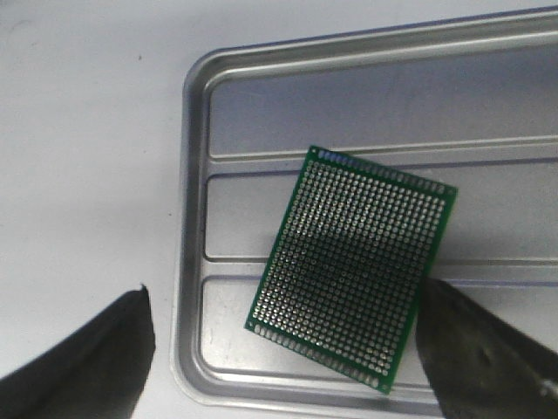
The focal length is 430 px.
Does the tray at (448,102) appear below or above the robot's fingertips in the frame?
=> above
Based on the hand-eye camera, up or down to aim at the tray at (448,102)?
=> up
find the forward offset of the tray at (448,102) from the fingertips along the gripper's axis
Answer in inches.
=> 3.1
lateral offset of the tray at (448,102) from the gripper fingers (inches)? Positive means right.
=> +2.6
